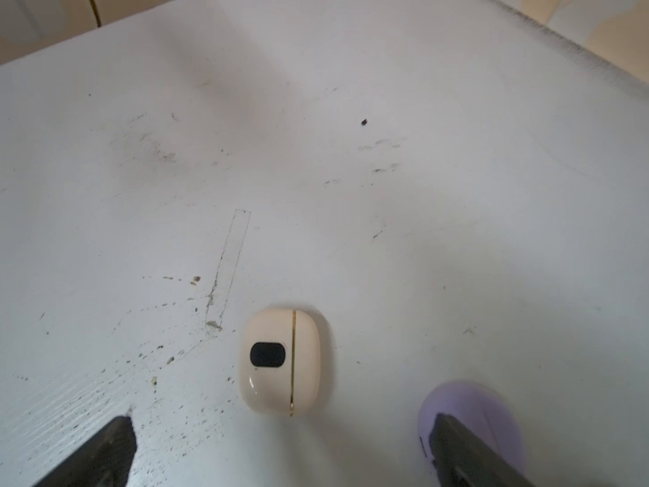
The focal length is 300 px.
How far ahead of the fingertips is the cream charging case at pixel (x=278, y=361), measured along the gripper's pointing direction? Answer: 60 millimetres ahead.
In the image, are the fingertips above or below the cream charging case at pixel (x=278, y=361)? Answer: The fingertips appear below the cream charging case at pixel (x=278, y=361) in the image.
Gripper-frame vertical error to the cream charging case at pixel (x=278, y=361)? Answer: It's 30 millimetres down in the gripper's frame.
